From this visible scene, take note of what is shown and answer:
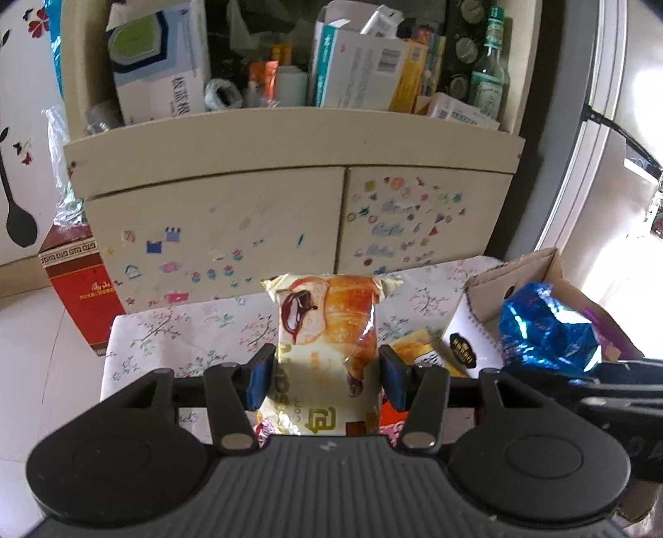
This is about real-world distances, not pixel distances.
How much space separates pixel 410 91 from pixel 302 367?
311 mm

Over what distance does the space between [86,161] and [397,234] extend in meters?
0.35

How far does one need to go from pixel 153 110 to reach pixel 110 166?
0.06m

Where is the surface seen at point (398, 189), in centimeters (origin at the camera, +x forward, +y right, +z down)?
(32.9, 7.9, -9.9)

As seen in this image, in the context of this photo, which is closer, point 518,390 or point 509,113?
point 518,390

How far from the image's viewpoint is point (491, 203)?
394mm

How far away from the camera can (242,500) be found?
0.04 m

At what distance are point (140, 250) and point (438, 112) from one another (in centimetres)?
35.3

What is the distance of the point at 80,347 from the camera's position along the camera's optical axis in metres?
0.55

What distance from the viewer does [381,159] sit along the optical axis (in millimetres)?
299

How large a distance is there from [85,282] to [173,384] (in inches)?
20.73

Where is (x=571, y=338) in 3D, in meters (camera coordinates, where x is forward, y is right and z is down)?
(0.112, 0.117, 0.029)

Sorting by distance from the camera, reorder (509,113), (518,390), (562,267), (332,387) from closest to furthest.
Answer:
(518,390) < (332,387) < (509,113) < (562,267)

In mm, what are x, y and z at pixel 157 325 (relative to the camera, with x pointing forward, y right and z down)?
(300, -187, 53)

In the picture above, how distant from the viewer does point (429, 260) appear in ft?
1.40

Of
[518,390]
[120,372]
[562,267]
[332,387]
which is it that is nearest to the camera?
[518,390]

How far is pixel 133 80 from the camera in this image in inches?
7.48

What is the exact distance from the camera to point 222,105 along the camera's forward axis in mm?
229

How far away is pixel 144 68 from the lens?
187 mm

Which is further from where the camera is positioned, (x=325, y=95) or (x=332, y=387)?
(x=325, y=95)

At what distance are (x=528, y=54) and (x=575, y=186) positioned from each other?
202 millimetres

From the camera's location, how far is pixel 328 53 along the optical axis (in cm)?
22.0

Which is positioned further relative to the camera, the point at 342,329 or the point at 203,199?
the point at 203,199
